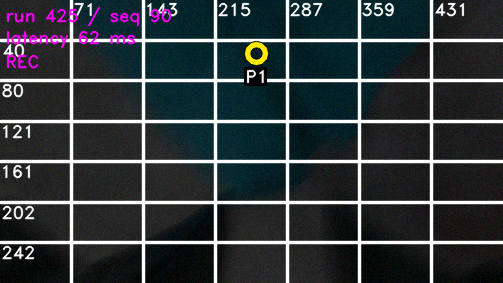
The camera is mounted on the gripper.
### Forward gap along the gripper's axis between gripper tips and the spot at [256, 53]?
39 mm

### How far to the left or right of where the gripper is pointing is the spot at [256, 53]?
8 mm to the left

